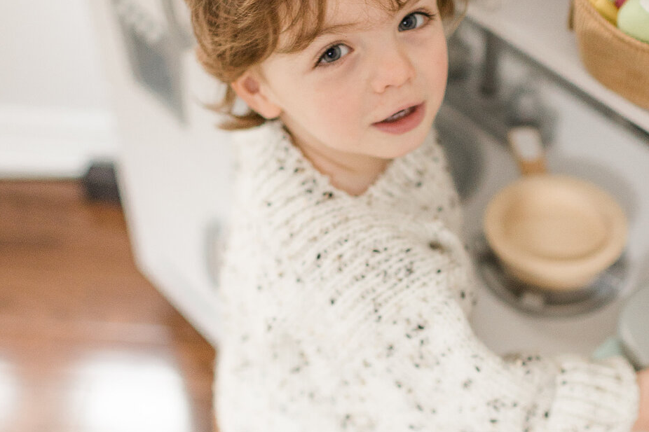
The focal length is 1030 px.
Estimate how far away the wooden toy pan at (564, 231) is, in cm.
122.7
